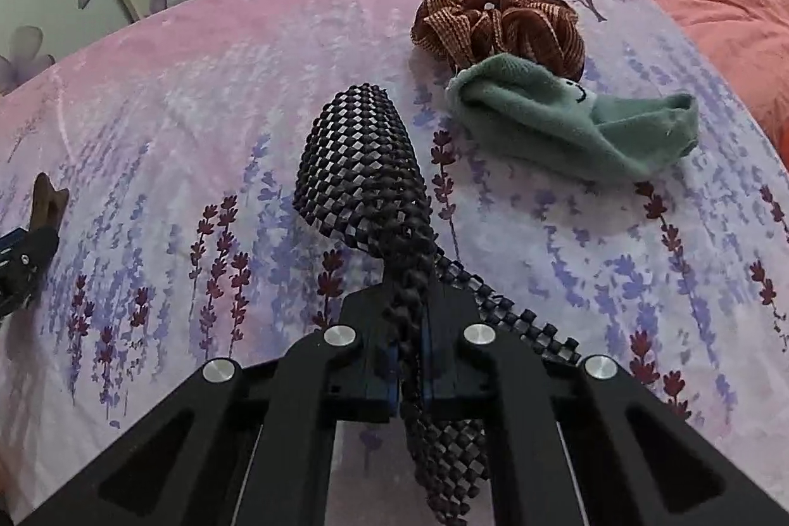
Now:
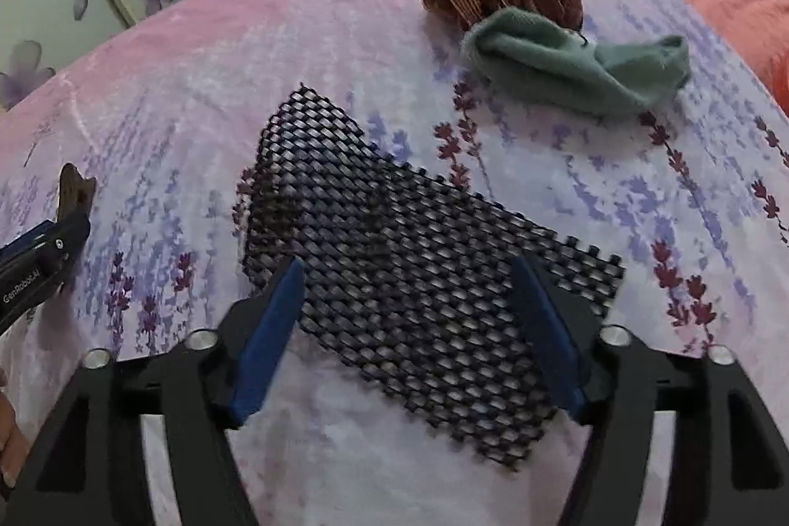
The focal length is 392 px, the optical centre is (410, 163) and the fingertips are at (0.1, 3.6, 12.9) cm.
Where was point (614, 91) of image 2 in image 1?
[609, 158]
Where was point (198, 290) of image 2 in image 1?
[152, 329]
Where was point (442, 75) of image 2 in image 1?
[423, 120]
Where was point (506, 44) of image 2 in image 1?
[493, 95]
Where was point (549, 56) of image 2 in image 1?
[540, 114]
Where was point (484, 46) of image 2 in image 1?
[469, 96]
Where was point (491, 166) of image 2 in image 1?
[462, 234]
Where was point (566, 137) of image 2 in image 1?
[550, 204]
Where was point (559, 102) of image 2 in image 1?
[546, 164]
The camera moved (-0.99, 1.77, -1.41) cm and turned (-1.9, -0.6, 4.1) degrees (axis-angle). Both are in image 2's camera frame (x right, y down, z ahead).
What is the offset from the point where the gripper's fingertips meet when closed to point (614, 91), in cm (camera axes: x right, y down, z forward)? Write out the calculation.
Match in image 1: (609, 158)
Lens distortion: too large to triangulate
Depth by eye ~ 13.9 cm
Right of the camera ~ 8.1 cm
Down from the camera ~ -2.9 cm
From the fingertips = (right, down, depth) - fingertips = (8.1, -2.9, 13.9) - (0.1, 3.6, 12.9) = (8.0, -6.5, 1.0) cm
If I closed now, would that point be between the fingertips? no
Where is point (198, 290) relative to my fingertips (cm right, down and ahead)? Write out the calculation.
Match in image 1: (152, 329)
Lens distortion: too large to triangulate
Depth by eye ~ 14.2 cm
Right of the camera ~ -9.0 cm
Down from the camera ~ 5.4 cm
From the fingertips = (right, down, depth) - fingertips = (-9.0, 5.4, 14.2) - (0.1, 3.6, 12.9) = (-9.1, 1.8, 1.3) cm
If I closed now, would that point be between the fingertips? no
